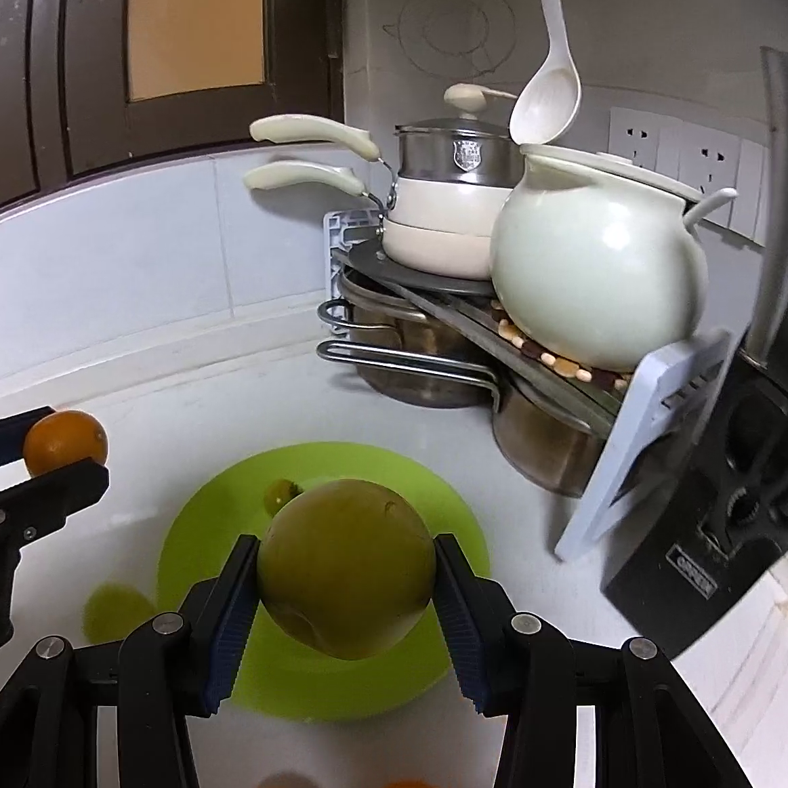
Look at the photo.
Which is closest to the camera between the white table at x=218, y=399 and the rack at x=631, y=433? the rack
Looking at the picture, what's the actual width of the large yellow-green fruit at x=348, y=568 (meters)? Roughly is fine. 0.05 meters
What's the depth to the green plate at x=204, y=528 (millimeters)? 287 millimeters
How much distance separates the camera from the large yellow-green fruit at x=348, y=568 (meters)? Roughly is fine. 0.09 meters
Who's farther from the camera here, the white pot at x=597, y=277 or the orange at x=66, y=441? the white pot
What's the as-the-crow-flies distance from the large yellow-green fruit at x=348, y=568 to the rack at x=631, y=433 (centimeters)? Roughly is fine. 17 centimeters
